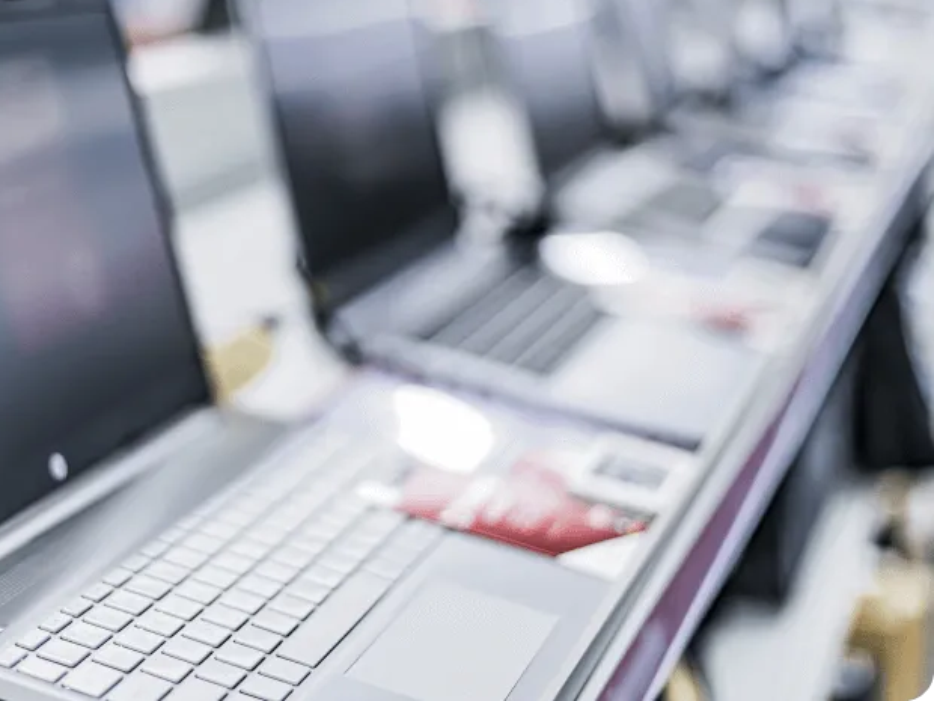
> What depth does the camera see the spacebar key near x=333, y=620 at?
0.872 m.
